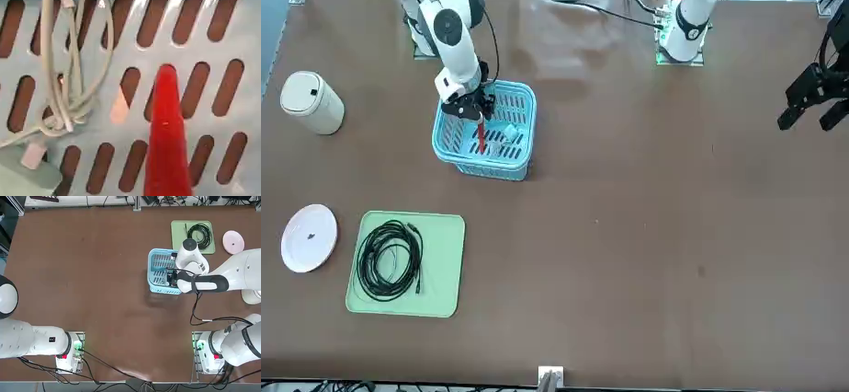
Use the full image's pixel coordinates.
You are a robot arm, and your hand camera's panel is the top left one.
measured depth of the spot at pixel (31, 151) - 0.229 m
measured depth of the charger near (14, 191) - 0.226 m
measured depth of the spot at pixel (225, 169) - 0.238 m
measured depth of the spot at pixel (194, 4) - 0.228 m
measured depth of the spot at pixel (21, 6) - 0.243 m
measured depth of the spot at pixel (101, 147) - 0.248 m
